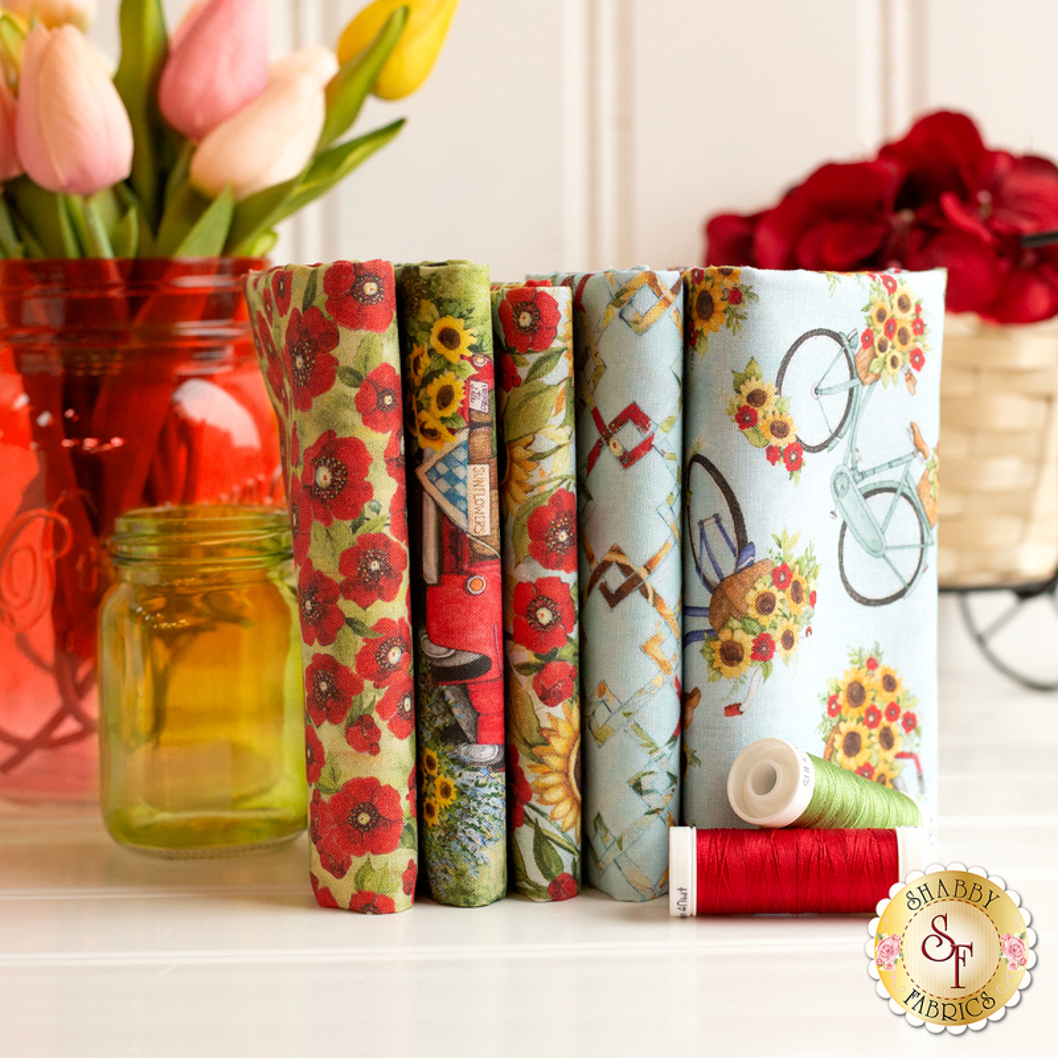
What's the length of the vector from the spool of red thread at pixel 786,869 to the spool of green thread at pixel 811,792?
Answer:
Roughly 19 millimeters
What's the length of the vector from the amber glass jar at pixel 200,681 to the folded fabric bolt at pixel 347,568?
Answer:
Roughly 72 millimeters
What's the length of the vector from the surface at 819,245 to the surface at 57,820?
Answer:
Roughly 304 millimeters
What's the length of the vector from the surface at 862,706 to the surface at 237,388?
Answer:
Roughly 199 millimeters
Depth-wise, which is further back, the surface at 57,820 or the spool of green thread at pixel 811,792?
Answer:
The surface at 57,820
